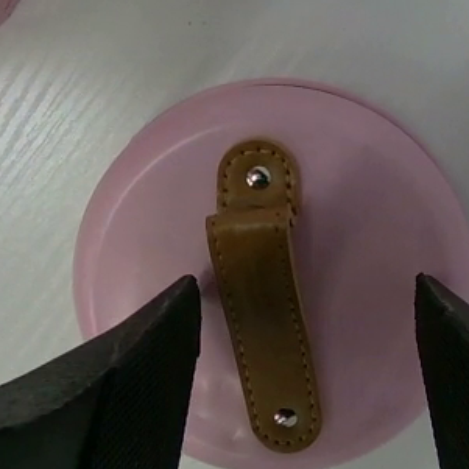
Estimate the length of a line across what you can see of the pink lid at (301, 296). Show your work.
Actual span ≈ 10.2 cm
Opposite edges: (150, 123), (410, 422)
Apparent span = √((410 − 150)² + (422 − 123)²) = 396 px
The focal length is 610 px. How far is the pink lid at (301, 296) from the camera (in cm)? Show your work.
Depth = focal length × actual span / apparent span = 610 × 10.2 / 396 = 15.7 cm
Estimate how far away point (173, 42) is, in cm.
16.3
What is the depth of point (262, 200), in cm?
14.4
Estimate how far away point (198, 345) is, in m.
0.147
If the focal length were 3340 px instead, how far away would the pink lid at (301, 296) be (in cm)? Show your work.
Depth = focal length × actual span / apparent span = 3340 × 10.2 / 396 = 86.0 cm
